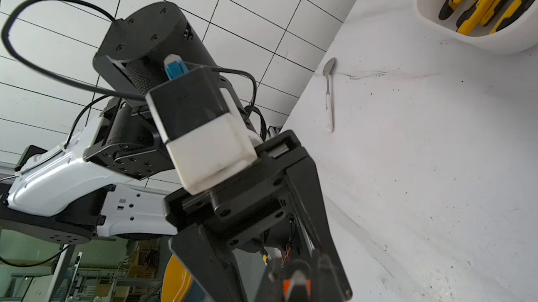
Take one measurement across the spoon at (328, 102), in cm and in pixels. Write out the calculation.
Physical span ≈ 15.7 cm
Edge pixels: (327, 128), (330, 59)
Apparent span = √((330 - 327)² + (128 - 59)²) = 69 px
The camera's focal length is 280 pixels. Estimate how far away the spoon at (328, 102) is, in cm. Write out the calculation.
Distance from the camera = focal length · physical span / apparent span = 280 · 15.7 / 69 = 63.7 cm
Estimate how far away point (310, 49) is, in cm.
73.9
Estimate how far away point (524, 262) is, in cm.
26.3
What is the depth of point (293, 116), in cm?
73.4
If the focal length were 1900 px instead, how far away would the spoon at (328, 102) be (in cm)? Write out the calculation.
Distance from the camera = focal length · physical span / apparent span = 1900 · 15.7 / 69 = 432.3 cm
